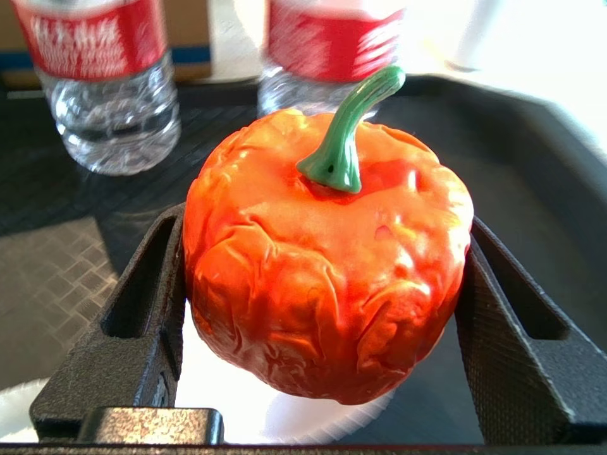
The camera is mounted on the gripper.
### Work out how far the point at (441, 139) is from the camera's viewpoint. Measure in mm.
Depth: 335 mm.

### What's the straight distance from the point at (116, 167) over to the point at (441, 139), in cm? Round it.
That's roughly 25 cm.

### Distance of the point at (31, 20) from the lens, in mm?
194 mm.

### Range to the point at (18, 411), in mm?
The depth is 163 mm.

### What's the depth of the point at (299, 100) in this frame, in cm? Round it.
Looks like 26 cm.

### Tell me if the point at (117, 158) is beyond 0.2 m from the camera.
yep

